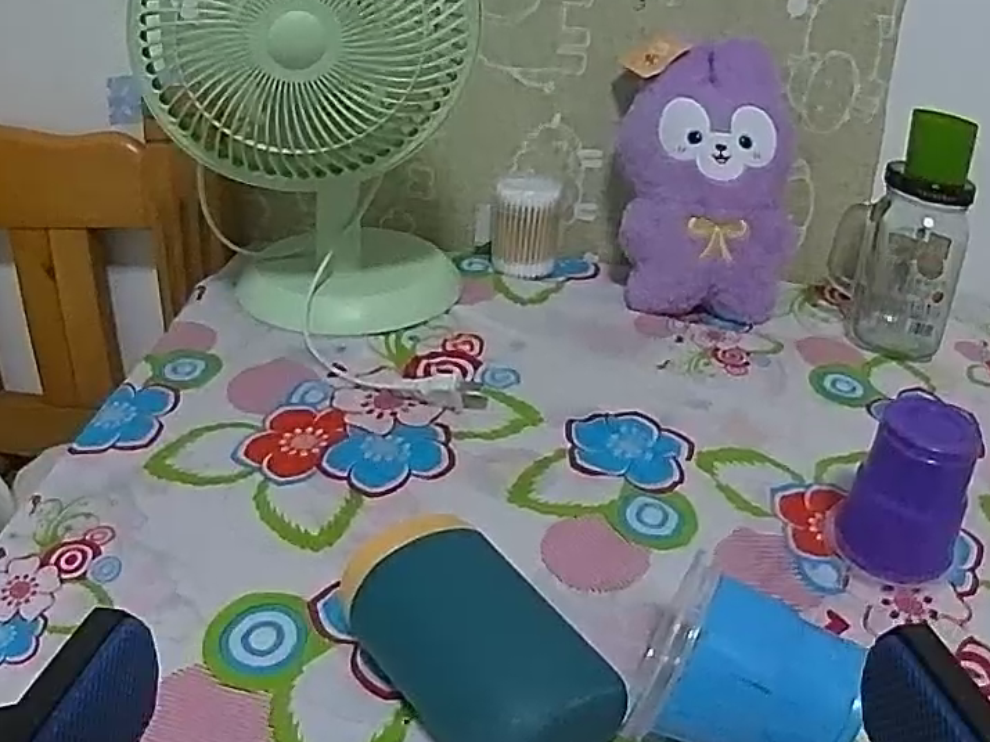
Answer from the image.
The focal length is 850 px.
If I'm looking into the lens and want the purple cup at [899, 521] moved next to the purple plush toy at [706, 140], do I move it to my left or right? right
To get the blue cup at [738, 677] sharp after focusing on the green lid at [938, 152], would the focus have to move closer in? yes
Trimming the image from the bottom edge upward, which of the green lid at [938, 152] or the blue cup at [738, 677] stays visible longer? the green lid
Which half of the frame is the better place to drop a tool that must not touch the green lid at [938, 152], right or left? left
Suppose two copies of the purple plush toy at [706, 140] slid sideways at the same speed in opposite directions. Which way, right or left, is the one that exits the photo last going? left
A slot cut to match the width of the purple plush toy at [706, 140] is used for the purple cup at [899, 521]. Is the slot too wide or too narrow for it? too wide
